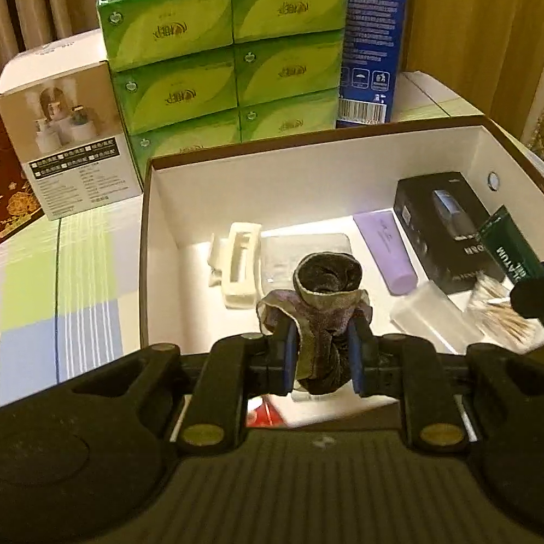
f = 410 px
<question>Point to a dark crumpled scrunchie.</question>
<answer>x=329, y=298</answer>
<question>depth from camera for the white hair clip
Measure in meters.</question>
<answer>0.383 metres</answer>
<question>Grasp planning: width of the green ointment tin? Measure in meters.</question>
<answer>Not visible</answer>
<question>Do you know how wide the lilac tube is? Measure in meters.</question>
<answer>0.034 metres</answer>
